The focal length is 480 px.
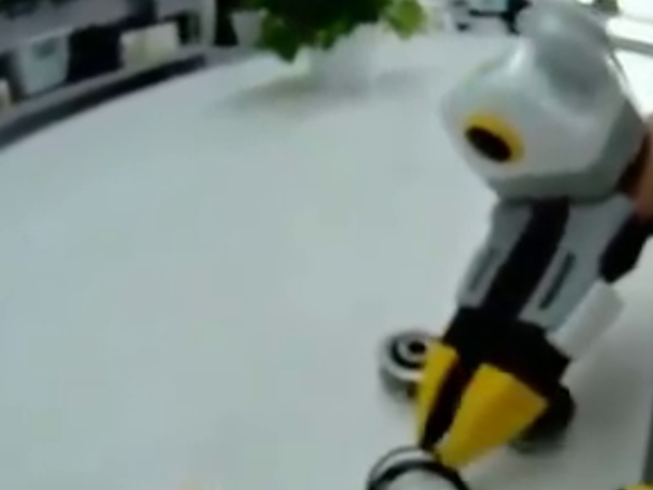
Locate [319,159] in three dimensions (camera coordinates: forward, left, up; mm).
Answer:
(571, 9, 103)

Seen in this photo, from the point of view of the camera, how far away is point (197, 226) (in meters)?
0.450

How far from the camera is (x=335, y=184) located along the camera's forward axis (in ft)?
1.652

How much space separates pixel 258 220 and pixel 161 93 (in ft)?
2.631

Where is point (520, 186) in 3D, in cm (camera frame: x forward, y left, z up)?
(20.6, -8.8, 2.8)

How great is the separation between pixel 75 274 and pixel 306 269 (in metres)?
0.220

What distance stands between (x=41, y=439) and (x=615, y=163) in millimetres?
339

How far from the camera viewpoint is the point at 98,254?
0.427m

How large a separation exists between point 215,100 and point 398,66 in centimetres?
44.2

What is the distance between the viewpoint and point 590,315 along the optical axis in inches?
6.44

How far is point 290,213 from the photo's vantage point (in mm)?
455

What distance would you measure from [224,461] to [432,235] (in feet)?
0.827

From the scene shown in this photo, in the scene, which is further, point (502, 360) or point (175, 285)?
point (175, 285)

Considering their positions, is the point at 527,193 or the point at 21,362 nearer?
the point at 527,193

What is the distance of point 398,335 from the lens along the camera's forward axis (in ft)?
0.871

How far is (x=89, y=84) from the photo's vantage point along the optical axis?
1.973 meters

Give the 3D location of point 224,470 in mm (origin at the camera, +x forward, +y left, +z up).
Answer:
(221, 55, -112)

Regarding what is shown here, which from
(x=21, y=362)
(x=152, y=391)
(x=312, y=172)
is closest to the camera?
(x=152, y=391)

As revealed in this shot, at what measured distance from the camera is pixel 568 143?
166 millimetres

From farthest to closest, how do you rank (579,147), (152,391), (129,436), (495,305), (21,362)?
(21,362), (152,391), (129,436), (495,305), (579,147)

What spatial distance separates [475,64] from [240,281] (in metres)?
0.972

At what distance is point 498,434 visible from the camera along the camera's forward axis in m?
0.177

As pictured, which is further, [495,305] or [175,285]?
[175,285]
